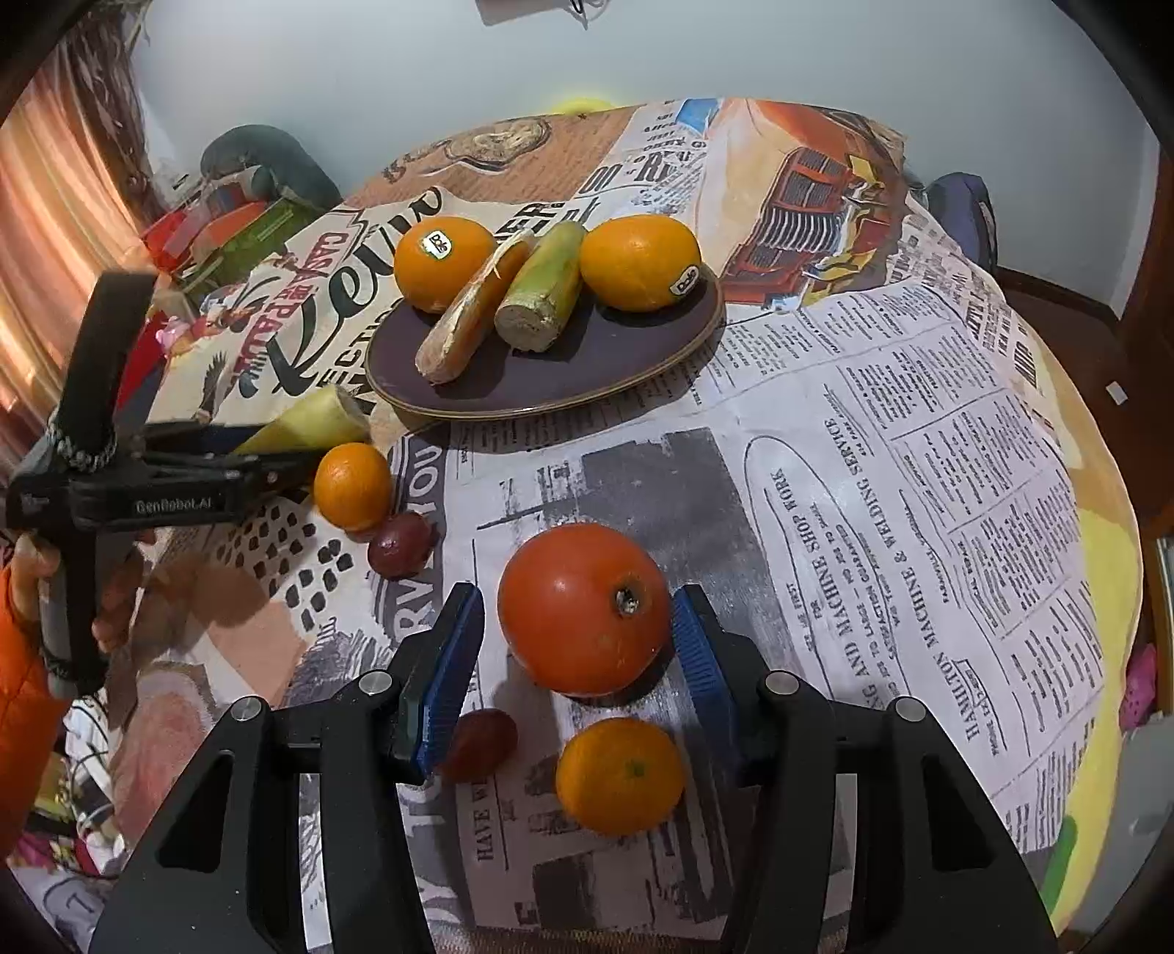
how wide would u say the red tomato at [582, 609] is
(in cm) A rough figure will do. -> 5 centimetres
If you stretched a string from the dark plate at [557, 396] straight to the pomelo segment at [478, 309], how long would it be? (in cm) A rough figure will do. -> 6 centimetres
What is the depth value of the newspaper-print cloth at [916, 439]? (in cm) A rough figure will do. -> 15 centimetres
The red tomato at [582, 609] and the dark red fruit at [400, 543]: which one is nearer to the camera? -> the red tomato
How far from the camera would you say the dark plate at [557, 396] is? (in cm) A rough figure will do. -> 18 centimetres
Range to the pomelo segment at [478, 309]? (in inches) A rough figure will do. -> 8 inches
